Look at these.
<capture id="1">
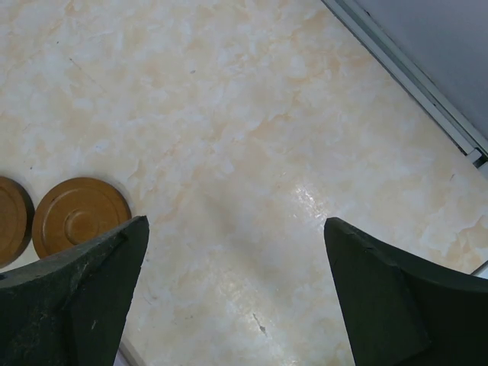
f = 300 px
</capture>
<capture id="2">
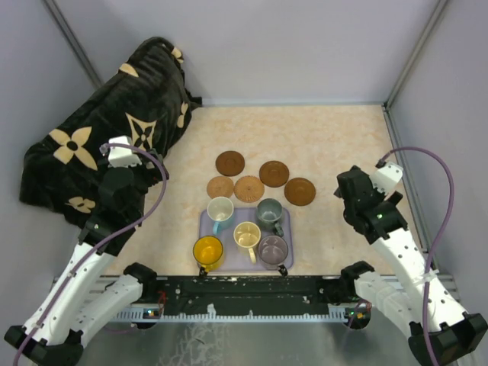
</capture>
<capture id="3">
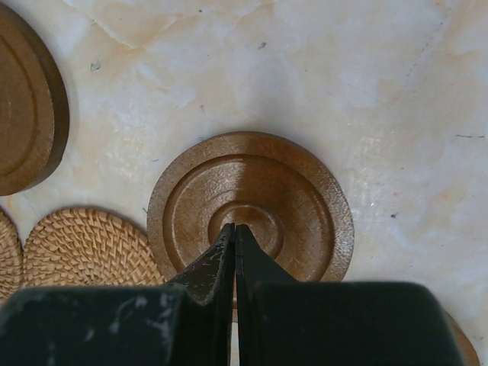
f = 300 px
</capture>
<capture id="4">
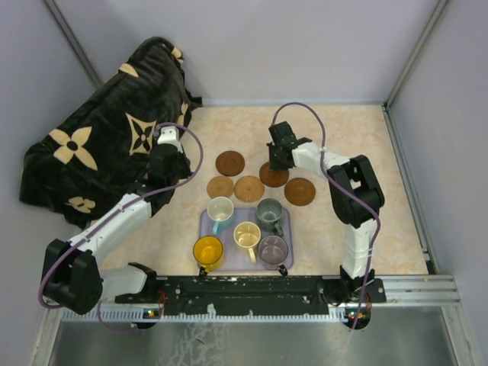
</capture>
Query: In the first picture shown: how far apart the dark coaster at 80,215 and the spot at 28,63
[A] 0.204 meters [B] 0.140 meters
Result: A
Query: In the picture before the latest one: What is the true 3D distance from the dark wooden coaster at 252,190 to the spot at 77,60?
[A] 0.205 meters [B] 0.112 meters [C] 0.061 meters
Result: B
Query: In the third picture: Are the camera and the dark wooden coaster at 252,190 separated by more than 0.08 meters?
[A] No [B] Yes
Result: B
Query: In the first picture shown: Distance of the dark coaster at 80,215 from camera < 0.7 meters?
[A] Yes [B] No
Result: A
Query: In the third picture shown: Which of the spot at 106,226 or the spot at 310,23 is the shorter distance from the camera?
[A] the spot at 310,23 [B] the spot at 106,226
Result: A
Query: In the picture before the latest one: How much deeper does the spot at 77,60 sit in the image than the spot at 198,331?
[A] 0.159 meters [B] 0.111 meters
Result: B
